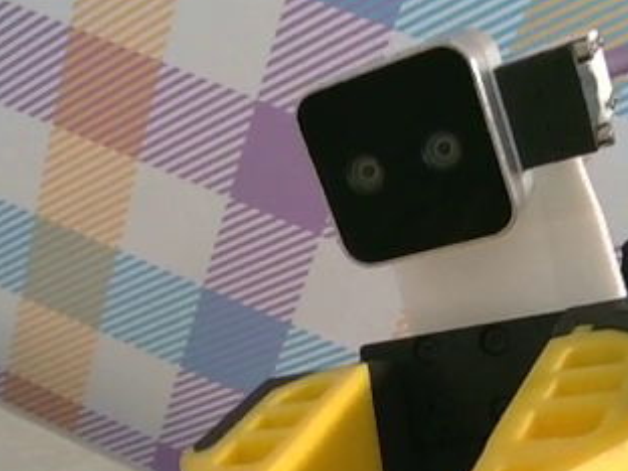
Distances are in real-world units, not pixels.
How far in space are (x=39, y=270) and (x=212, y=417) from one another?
219 mm

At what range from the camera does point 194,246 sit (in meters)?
0.717

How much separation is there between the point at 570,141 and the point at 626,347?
52mm

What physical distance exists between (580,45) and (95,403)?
2.350ft

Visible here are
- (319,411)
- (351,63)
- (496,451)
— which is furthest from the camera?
(351,63)

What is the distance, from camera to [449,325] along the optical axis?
18.2 centimetres

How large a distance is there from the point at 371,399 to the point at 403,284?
0.117 ft

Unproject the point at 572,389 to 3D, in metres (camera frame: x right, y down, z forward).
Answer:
(0.040, 0.024, 0.119)

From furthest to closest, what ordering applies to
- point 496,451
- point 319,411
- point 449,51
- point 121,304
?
point 121,304 → point 449,51 → point 319,411 → point 496,451

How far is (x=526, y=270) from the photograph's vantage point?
0.173m

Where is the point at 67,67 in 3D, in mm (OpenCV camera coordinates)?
(-213, -144, 708)

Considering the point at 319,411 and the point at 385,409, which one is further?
the point at 385,409

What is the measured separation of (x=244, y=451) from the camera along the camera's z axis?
0.135 m

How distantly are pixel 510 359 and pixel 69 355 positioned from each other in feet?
2.251

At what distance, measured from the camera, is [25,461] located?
0.669m

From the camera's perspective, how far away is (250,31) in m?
0.657

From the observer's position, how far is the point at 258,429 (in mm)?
142

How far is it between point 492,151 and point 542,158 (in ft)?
0.036

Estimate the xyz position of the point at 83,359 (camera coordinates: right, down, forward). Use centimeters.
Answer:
(-22.8, 12.4, 77.9)

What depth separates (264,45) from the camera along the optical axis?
65.6 centimetres

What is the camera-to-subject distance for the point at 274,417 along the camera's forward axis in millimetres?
146

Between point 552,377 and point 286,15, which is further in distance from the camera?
point 286,15

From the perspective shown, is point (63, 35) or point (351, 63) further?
point (63, 35)
